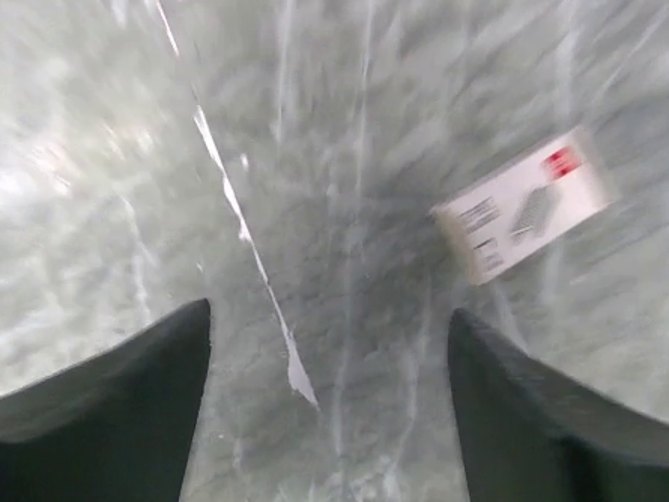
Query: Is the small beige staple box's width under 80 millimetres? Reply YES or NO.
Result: YES
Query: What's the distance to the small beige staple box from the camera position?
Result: 203 millimetres
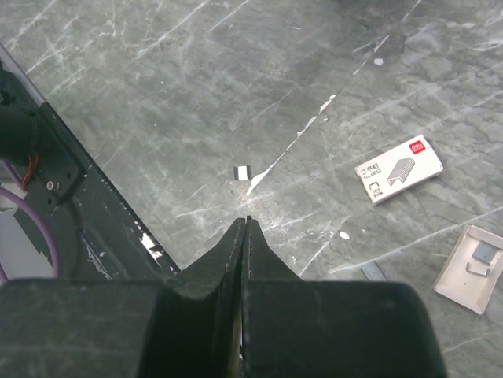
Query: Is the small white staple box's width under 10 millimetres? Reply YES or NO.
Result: NO
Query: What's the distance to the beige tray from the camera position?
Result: 217 millimetres
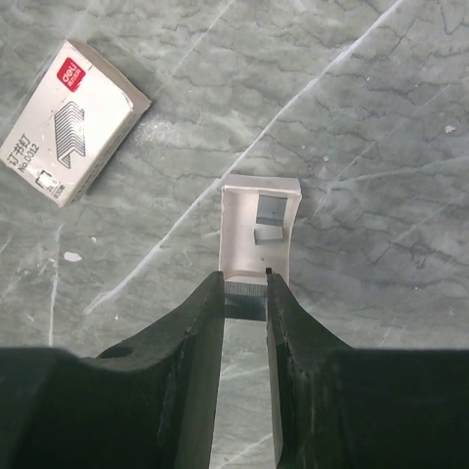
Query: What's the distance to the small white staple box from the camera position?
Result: 131 millimetres
